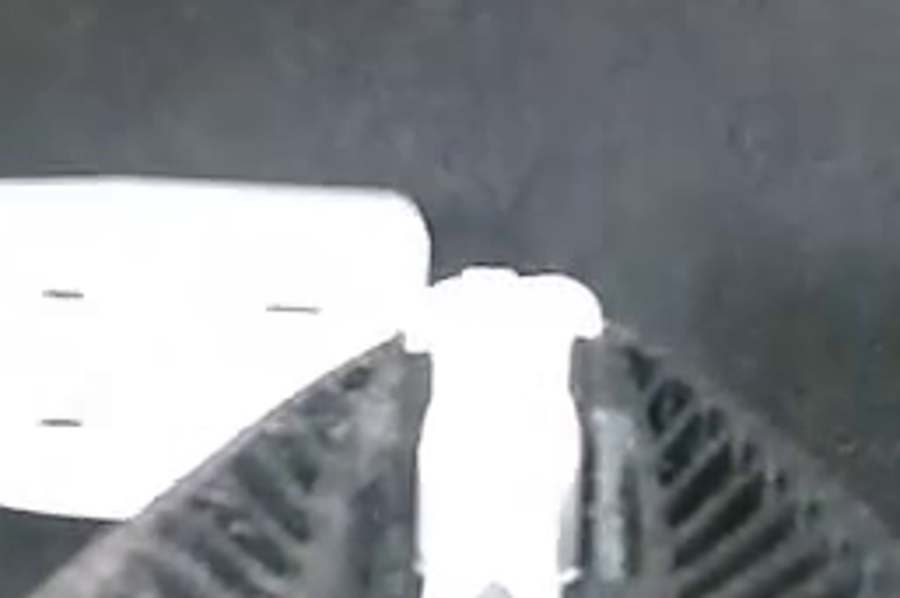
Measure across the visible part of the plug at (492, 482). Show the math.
Actual size ≈ 1.2 cm
Edge pixels: (420, 474), (580, 492)
Size in pixels = √((580 − 420)² + (492 − 474)²) = 161 px
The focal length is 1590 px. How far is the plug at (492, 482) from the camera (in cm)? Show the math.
Depth = focal length × actual size ÷ size in pixels = 1590 × 1.2 ÷ 161 = 11.9 cm
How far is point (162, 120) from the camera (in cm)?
16.2
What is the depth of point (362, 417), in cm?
11.9
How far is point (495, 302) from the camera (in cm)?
13.8
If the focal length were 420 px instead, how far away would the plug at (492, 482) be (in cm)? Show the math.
Depth = focal length × actual size ÷ size in pixels = 420 × 1.2 ÷ 161 = 3.1 cm
